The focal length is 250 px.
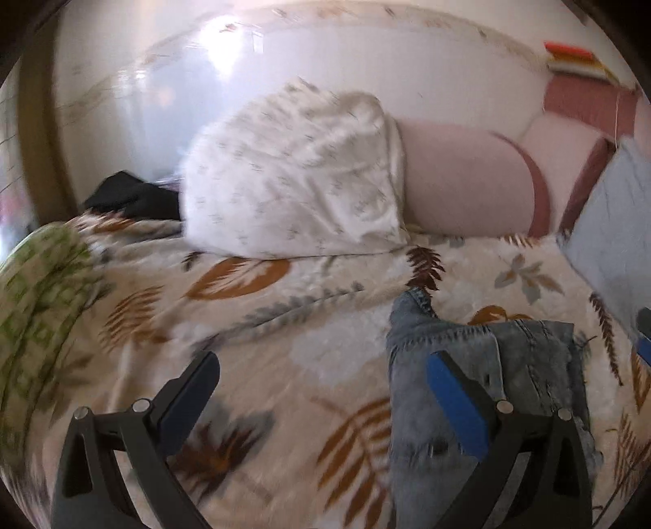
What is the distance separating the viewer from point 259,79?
519mm

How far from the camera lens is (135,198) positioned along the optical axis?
425mm

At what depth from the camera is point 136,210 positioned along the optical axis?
412 millimetres

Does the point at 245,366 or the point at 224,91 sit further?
the point at 224,91

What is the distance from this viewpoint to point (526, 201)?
0.401 meters

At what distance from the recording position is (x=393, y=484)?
12.3cm

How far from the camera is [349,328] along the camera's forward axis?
0.906 ft

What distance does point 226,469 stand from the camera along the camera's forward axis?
0.502 feet

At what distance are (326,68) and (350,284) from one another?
23.65 inches

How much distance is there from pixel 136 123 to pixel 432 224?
97.4 centimetres

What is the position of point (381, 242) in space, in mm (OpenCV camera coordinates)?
(89, -56, 364)

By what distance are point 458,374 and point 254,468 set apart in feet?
0.580

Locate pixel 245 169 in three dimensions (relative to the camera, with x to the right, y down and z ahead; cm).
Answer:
(-11.6, -16.9, 34.6)

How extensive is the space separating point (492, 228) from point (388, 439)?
463mm

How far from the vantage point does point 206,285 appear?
340mm

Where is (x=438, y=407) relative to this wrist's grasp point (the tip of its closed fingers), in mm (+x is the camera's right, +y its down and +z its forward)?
(83, 56, 16)

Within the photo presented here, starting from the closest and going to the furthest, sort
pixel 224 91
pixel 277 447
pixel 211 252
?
pixel 277 447, pixel 211 252, pixel 224 91

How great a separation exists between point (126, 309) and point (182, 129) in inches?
24.61

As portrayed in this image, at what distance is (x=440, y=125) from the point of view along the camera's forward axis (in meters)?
0.453

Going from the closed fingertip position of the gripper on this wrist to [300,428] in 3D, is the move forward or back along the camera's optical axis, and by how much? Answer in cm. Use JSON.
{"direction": "forward", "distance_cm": 5.9}

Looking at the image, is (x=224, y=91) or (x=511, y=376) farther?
(x=224, y=91)

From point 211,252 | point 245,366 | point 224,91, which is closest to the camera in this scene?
point 245,366

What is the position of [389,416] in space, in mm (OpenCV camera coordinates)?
(62, 124, 196)

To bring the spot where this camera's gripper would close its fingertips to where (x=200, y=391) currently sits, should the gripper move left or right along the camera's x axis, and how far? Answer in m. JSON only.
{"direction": "left", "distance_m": 0.048}

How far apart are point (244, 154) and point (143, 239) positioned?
0.912 feet

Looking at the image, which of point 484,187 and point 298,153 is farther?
point 484,187

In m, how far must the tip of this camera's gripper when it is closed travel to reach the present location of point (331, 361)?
0.123
